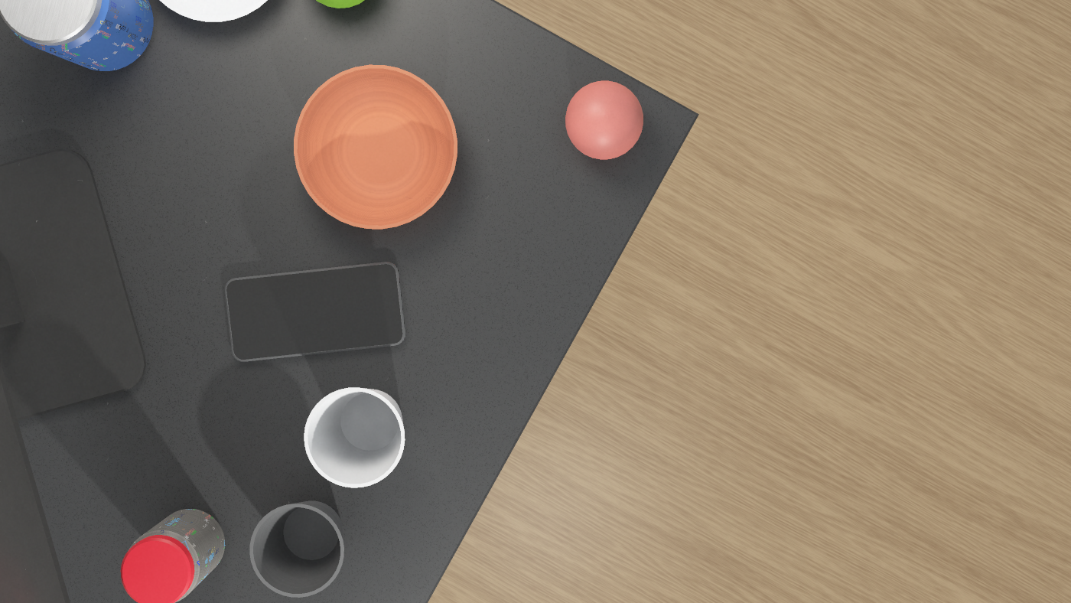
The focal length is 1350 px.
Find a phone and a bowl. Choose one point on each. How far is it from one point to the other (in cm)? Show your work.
Phone: pixel (315, 311), depth ≈ 118.5 cm
Bowl: pixel (375, 147), depth ≈ 118.3 cm
Gap in the image plane ≈ 15.4 cm
Depth gap = 118.5 - 118.3 = 0.2 cm
Distance = √(gap in the image plane² + depth gap²) = √(15.4² + 0.2²) = 15.4 cm
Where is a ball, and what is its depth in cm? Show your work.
Pixel: (603, 119)
Edges: (580, 151), (627, 89)
Size in the image = √((627 - 580)² + (151 - 89)²) = 78 px
True size ≈ 6.5 cm
Distance from the camera = focal length × true size / size in the image = 1350 × 6.5 / 78 = 112.5 cm
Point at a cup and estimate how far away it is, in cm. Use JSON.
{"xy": [298, 549], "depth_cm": 119.7}
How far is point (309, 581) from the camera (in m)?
1.151
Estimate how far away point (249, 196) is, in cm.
118.9
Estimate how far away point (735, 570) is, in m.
2.157
